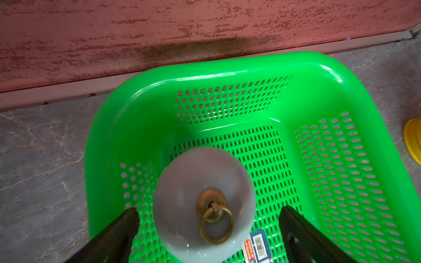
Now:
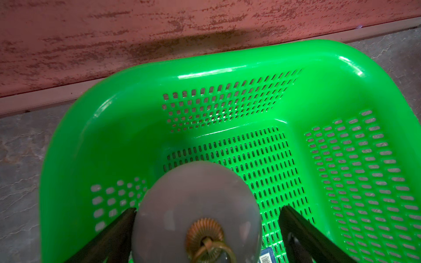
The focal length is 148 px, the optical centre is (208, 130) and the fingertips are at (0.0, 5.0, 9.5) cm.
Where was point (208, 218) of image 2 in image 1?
[214, 188]
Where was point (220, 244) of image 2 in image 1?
[223, 206]
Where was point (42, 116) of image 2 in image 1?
[62, 107]
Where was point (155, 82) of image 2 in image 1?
[172, 82]
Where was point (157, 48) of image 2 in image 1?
[166, 50]
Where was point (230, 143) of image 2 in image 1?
[229, 138]
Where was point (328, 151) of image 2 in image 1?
[314, 147]
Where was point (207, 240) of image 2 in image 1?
[214, 203]
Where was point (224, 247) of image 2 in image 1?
[226, 210]
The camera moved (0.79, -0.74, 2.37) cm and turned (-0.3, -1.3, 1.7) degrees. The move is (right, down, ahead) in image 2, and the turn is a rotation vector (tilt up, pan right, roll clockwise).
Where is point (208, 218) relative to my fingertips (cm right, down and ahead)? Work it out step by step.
Match in image 1: (214, 188)
Lens distortion: small
Without the rotation = (214, 188) rotated by (0.3, 1.3, -1.7) degrees = (219, 187)
Parallax in y = 187 - 218 = -31 px
Pixels from centre = 187 - 130 = 57 px
Depth = (focal length × move down - pixels from centre × move ahead) / parallax = (148 × (-0.74) - 57 × 2.37) / (-31) = (-109.52 - 135.09) / (-31) = -244.61 / (-31) = 7.9 cm
Right of the camera ≈ 0.0 cm
Down from the camera ≈ 4.4 cm
From the fingertips = (right, down, depth) - fingertips = (0.0, 4.4, 7.9) - (0.0, 5.0, 9.5) = (0.0, -0.6, -1.6) cm
Between the fingers? maybe
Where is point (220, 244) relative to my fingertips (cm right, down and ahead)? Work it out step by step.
Match in image 1: (223, 206)
Lens distortion: small
Without the rotation = (223, 206) rotated by (0.3, 1.3, -1.7) degrees = (229, 205)
Parallax in y = 205 - 244 = -39 px
Pixels from centre = 205 - 130 = 75 px
Depth = (focal length × move down - pixels from centre × move ahead) / parallax = (148 × (-0.74) - 75 × 2.37) / (-39) = (-109.52 - 177.75) / (-39) = -287.27 / (-39) = 7.4 cm
Right of the camera ≈ 0.6 cm
Down from the camera ≈ 5.3 cm
From the fingertips = (right, down, depth) - fingertips = (0.6, 5.3, 7.4) - (0.0, 5.0, 9.5) = (0.6, 0.3, -2.1) cm
Between the fingers? yes
